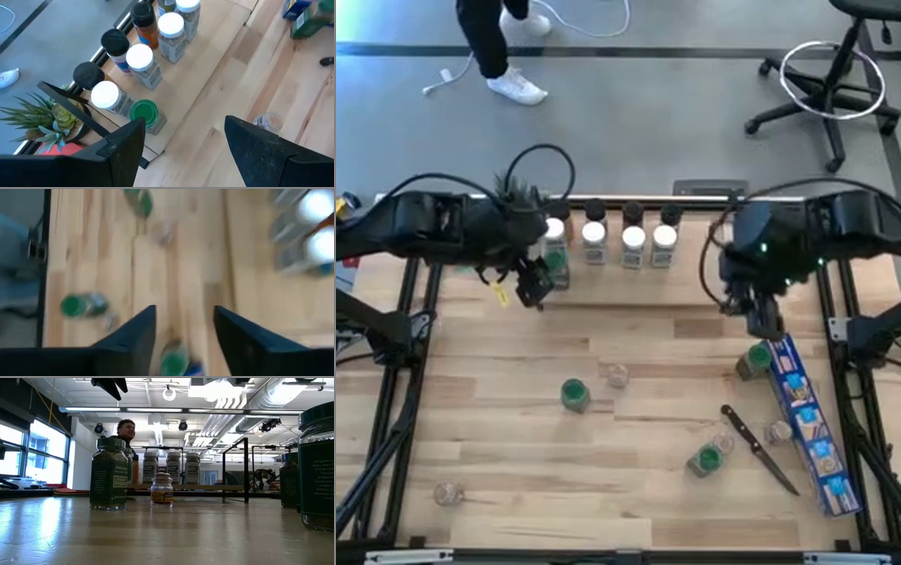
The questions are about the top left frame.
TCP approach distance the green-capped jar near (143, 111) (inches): 5.1
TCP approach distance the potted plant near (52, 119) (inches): 7.8
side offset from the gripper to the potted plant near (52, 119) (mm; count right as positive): -240
